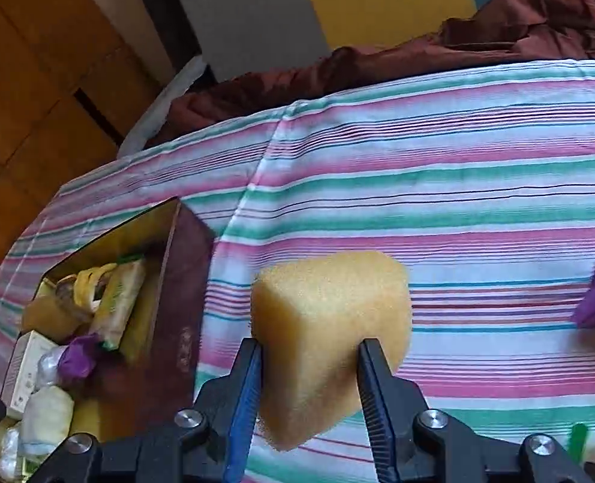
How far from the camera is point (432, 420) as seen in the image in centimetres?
7.4

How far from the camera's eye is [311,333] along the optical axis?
0.354 feet

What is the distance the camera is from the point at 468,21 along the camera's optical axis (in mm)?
433

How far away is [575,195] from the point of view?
0.677 ft

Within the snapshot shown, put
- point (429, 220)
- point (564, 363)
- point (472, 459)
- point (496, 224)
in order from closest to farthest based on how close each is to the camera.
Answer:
point (472, 459) < point (564, 363) < point (496, 224) < point (429, 220)

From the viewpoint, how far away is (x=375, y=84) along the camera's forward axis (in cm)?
40.2

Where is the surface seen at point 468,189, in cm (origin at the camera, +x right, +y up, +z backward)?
(12.7, 4.0, -25.3)

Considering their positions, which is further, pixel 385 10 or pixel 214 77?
pixel 214 77

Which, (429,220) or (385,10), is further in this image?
(385,10)

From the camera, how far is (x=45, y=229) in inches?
28.18

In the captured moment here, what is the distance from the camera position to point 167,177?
497 mm

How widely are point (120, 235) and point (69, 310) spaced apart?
0.358ft

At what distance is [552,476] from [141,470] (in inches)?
3.24

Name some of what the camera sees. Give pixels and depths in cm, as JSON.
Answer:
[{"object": "tin", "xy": [186, 313], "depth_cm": 27.2}]

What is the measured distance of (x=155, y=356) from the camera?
0.730ft

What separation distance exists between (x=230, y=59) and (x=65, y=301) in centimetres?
86.6

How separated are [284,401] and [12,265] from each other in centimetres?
94.4

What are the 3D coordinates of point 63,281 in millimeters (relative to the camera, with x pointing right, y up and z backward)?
(-264, -43, -355)
